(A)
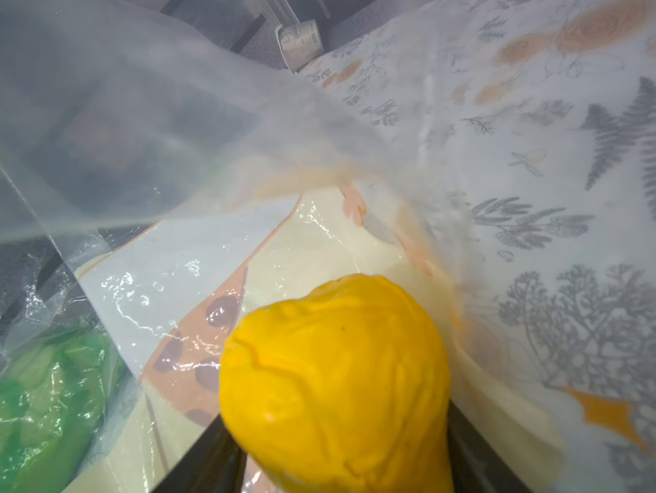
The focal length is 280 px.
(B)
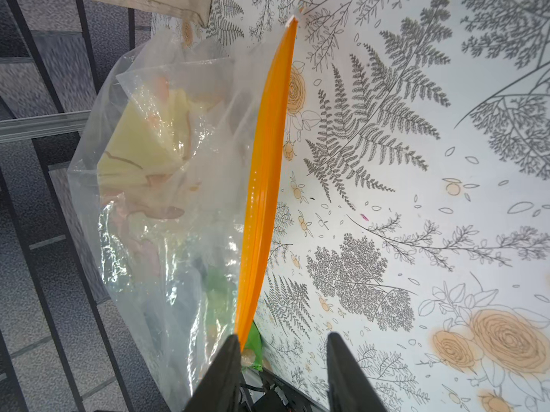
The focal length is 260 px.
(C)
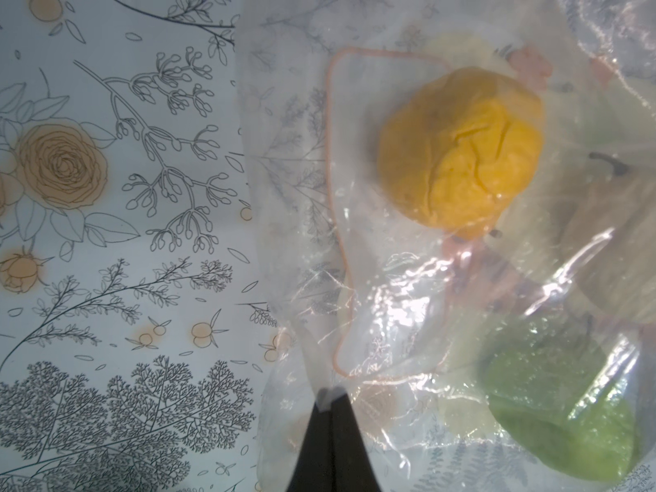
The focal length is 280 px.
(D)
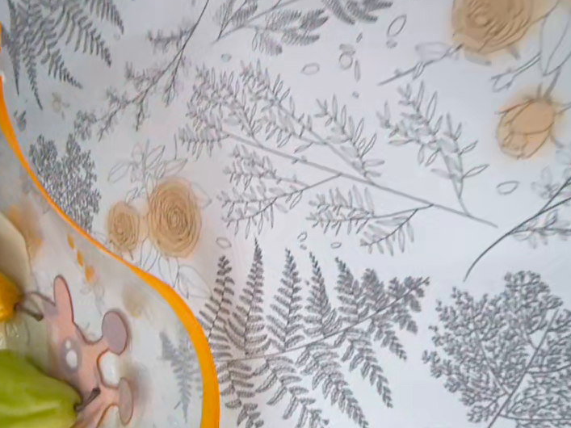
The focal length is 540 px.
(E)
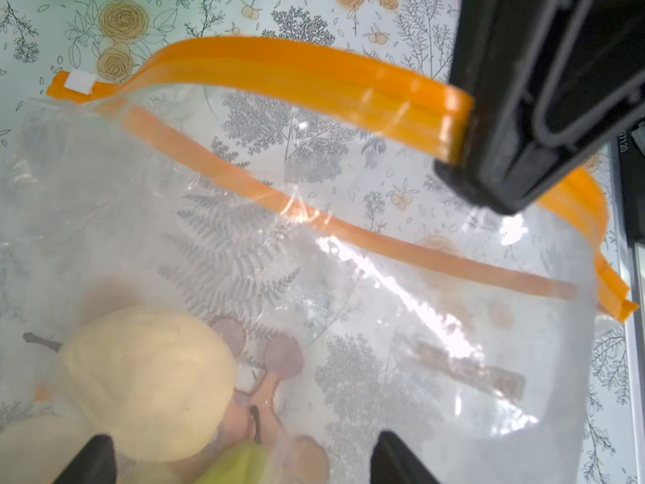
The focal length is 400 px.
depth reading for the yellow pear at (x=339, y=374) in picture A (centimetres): 6.3
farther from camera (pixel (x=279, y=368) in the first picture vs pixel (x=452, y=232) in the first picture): pixel (x=452, y=232) in the first picture
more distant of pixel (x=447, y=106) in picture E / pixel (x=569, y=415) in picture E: pixel (x=569, y=415) in picture E
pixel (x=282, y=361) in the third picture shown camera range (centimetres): 17.8
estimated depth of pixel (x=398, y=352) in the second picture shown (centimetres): 23.3
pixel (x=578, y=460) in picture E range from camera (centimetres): 32.5
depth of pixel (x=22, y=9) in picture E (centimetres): 26.3
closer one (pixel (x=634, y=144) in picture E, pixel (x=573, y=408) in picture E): pixel (x=573, y=408) in picture E
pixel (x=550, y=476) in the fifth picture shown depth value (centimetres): 30.9
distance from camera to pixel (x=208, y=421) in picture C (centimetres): 17.7
